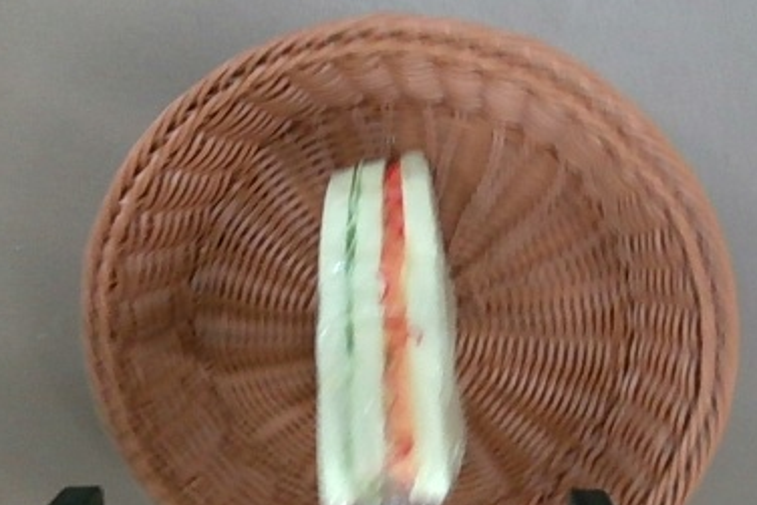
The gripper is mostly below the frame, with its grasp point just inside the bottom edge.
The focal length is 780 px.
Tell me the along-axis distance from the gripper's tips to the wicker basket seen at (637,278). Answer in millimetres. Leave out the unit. 207
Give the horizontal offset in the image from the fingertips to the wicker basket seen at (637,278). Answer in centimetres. 12.5 right
